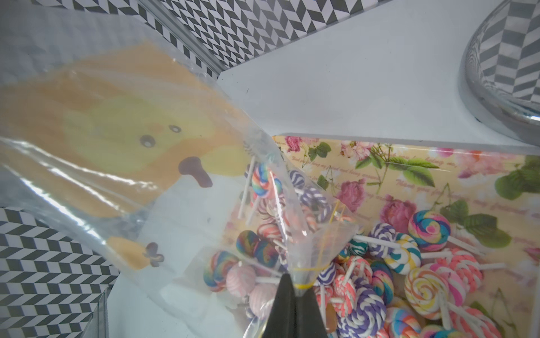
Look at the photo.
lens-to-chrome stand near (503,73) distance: 135 millimetres.
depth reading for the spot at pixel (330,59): 311 millimetres.
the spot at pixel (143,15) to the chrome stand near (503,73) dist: 729 millimetres.
